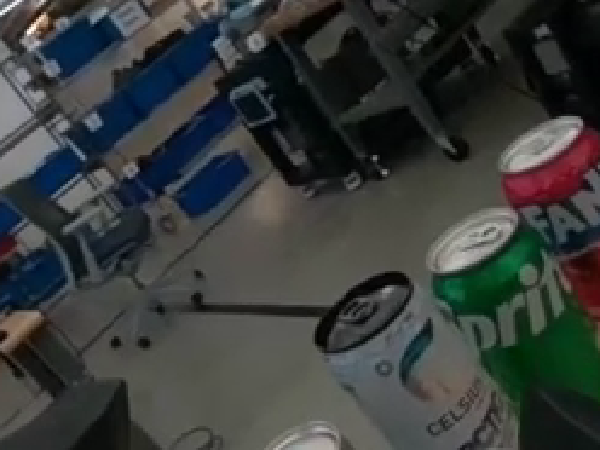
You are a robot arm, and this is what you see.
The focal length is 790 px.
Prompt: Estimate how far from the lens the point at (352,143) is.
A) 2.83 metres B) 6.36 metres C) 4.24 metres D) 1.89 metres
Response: C) 4.24 metres

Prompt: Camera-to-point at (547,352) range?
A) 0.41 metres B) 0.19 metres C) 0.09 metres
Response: A) 0.41 metres

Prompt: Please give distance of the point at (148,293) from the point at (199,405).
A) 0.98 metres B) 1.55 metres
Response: B) 1.55 metres

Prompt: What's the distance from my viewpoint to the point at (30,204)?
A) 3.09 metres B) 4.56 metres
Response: B) 4.56 metres

